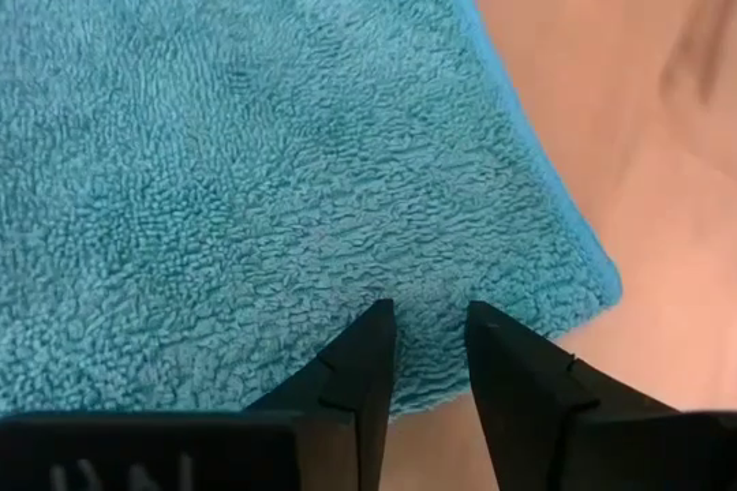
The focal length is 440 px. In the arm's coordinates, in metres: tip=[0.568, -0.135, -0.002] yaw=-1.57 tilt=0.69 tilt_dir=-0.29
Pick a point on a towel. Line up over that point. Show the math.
Towel: pixel (240, 165)
Where the gripper would land: (426, 326)
Error right in the image ≈ -0.049 m
Error up in the image ≈ 0.041 m
Image right, in the arm's axes = (cos(yaw), sin(yaw)) = (cos(-1.57), sin(-1.57)) = (0.001, -1.000)
Image up, in the arm's axes = (-sin(yaw), cos(yaw)) = (1.000, 0.001)
Move = error right × image right + error up × image up = -0.049 × (0.001, -1.000) + 0.041 × (1.000, 0.001) = (0.041, 0.049) m
New position = tip + move = (0.568, -0.135) + (0.041, 0.049) = (0.609, -0.086) m
Distance to move = √(0.041² + 0.049²) = 0.064 m
Lined up to begin with (within 0.02 m)? 0.064 ≥ 0.02, so no
